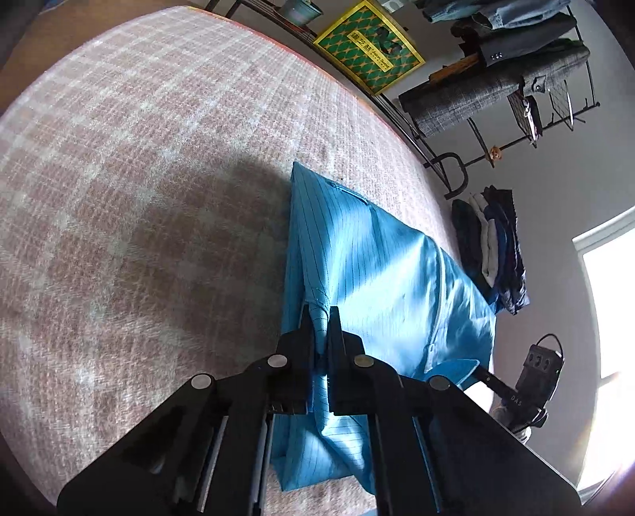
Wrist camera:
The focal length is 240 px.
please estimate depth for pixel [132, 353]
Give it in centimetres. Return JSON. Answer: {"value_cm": 9}
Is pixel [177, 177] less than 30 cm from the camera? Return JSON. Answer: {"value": true}
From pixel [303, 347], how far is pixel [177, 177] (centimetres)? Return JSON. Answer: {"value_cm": 14}
